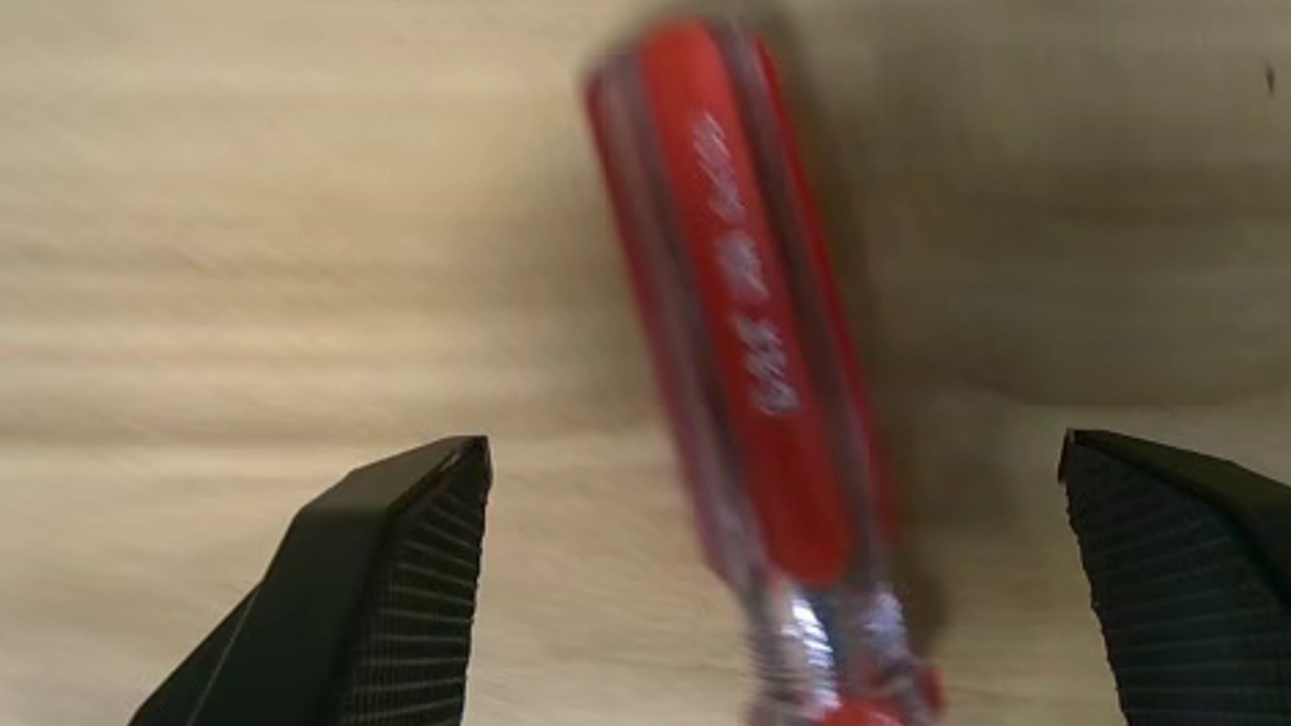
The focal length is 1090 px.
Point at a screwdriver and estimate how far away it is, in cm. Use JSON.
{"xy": [689, 121], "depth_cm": 11.8}
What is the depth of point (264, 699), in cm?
6.3
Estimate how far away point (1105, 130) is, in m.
0.133
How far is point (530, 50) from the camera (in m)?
0.137
